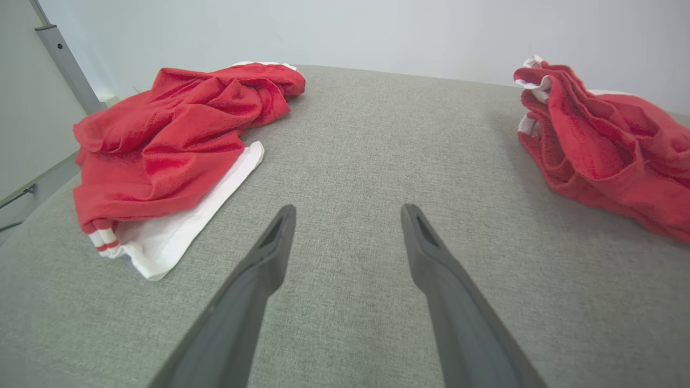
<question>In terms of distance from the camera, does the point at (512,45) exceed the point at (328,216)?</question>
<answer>yes</answer>
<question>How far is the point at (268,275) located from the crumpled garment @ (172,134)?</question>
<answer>about 177mm</answer>
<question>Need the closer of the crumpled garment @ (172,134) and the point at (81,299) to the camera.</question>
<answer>the point at (81,299)</answer>
